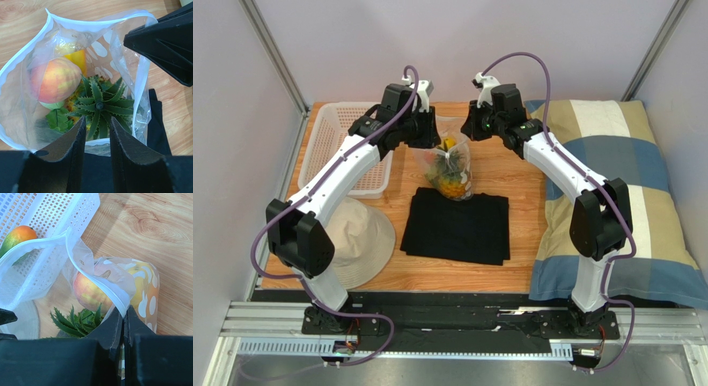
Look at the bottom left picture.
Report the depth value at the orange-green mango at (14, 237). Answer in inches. Approx. 17.3 in
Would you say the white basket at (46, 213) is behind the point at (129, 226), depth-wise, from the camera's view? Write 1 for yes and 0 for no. 1
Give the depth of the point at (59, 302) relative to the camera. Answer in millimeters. Approx. 431 mm
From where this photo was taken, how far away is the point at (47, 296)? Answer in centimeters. Approx. 45.0 cm
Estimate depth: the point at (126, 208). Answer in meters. Approx. 0.390 m
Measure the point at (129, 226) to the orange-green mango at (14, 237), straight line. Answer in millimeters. Approx. 272 mm
